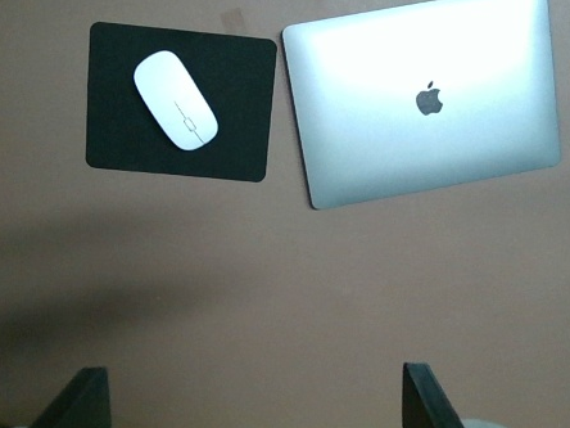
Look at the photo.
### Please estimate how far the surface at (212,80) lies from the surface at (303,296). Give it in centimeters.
27.8 cm

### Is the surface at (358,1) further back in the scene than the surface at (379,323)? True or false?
False

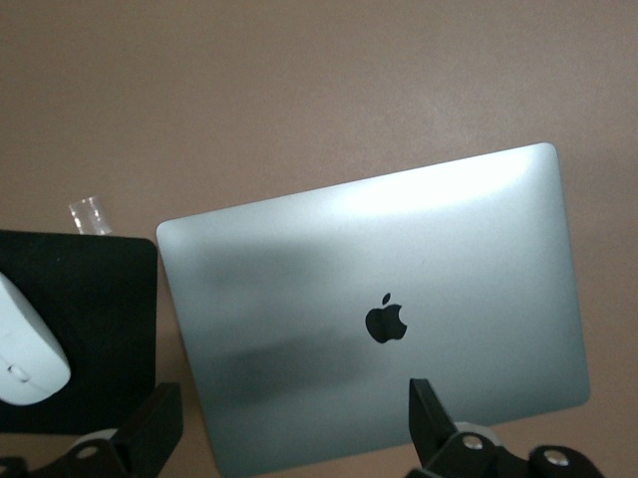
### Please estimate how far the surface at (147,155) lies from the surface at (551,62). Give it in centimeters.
31.0 cm

